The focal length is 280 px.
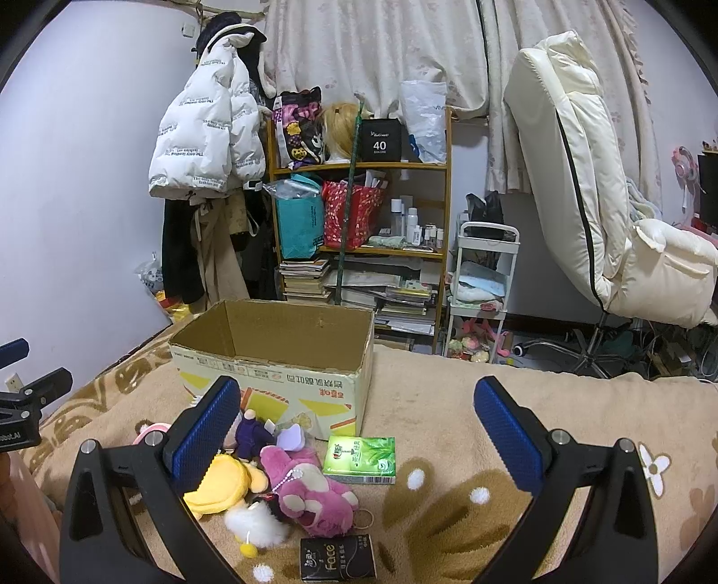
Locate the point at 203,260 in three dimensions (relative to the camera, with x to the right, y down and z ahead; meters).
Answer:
(-0.659, -0.158, 1.043)

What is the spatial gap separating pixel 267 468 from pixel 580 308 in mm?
1477

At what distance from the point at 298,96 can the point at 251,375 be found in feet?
3.259

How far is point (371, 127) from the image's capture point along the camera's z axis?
85.0 centimetres

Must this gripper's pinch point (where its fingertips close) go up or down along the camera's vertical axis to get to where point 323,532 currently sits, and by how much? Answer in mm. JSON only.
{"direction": "down", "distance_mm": 168}

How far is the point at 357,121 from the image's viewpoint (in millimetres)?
841

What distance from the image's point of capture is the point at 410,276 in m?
1.110

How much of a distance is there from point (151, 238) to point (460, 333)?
1448 millimetres

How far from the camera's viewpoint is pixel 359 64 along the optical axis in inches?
34.97

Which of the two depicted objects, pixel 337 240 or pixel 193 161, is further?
pixel 337 240

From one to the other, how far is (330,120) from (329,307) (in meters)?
0.856

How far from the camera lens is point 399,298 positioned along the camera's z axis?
3.579ft

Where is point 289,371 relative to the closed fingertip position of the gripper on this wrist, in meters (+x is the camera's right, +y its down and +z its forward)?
(-0.069, 0.036, 0.133)

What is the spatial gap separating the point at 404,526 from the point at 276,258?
3.744 ft

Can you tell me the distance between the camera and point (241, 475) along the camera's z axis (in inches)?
8.45

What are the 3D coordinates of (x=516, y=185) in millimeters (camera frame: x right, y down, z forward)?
(593, -419, 852)

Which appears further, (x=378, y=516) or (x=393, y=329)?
(x=393, y=329)

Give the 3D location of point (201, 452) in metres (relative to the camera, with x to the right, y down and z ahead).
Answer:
(-0.049, 0.048, 0.067)

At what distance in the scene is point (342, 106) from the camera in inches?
34.57

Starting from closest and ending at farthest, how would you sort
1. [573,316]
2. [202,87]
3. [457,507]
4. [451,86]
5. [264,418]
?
[457,507]
[264,418]
[202,87]
[451,86]
[573,316]

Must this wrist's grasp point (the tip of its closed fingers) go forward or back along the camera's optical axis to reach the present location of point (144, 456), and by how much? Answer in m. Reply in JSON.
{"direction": "back", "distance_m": 0.079}

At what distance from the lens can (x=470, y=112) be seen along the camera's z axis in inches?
32.83

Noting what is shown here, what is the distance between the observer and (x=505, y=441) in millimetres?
74

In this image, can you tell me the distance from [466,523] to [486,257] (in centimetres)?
98.4

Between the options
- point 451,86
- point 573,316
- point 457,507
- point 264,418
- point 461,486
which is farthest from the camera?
point 573,316

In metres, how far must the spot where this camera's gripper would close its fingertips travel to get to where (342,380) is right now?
0.137

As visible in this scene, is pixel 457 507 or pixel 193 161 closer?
pixel 457 507
